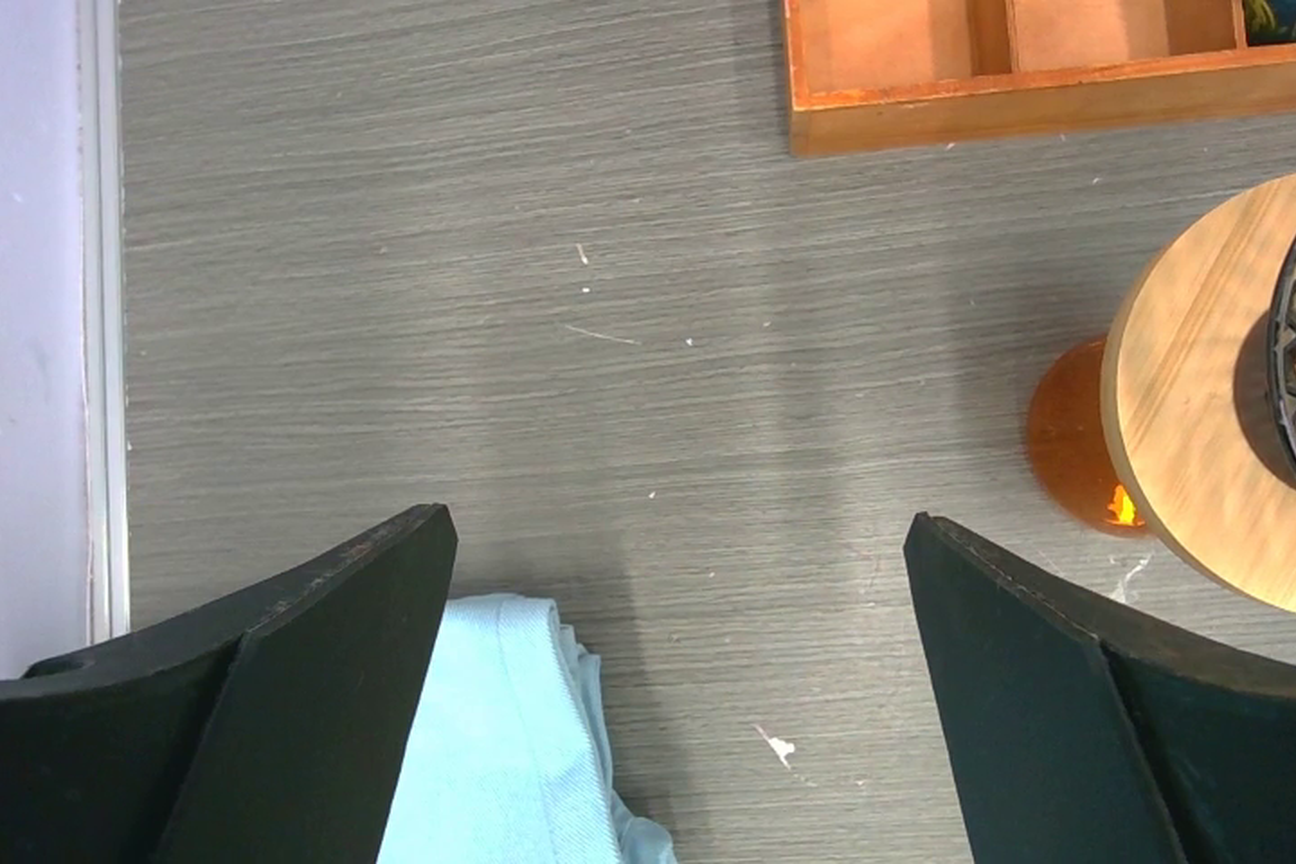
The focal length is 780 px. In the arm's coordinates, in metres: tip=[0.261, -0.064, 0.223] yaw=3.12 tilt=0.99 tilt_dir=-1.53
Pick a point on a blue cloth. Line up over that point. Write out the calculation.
Blue cloth: pixel (504, 787)
Spot straight below the gripper: (727, 527)
Error right in the picture ≈ -0.086 m
Error up in the picture ≈ -0.101 m
Picture right, in the arm's axes = (cos(yaw), sin(yaw)) = (cos(3.12), sin(3.12)) = (-1.000, 0.022)
Picture up, in the arm's axes = (-sin(yaw), cos(yaw)) = (-0.022, -1.000)
Move = error right × picture right + error up × picture up = -0.086 × (-1.000, 0.022) + (-0.101) × (-0.022, -1.000) = (0.088, 0.099) m
Goal = tip + move = (0.261, -0.064) + (0.088, 0.099) = (0.349, 0.035) m
Distance to move = √(0.088² + 0.099²) = 0.132 m
Lined up to begin with (within 0.02 m)? 0.132 ≥ 0.02, so no
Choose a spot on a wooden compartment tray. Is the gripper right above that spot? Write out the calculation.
Wooden compartment tray: pixel (875, 94)
Spot straight below the gripper: (727, 527)
Error right in the picture ≈ 0.064 m
Error up in the picture ≈ 0.173 m
Picture right, in the arm's axes = (cos(yaw), sin(yaw)) = (cos(3.12), sin(3.12)) = (-1.000, 0.022)
Picture up, in the arm's axes = (-sin(yaw), cos(yaw)) = (-0.022, -1.000)
Move = error right × picture right + error up × picture up = 0.064 × (-1.000, 0.022) + 0.173 × (-0.022, -1.000) = (-0.068, -0.172) m
Goal = tip + move = (0.261, -0.064) + (-0.068, -0.172) = (0.193, -0.236) m
Distance to move = √((-0.068)² + (-0.172)²) = 0.185 m
Lined up (within 0.02 m)? 0.185 ≥ 0.02, so no
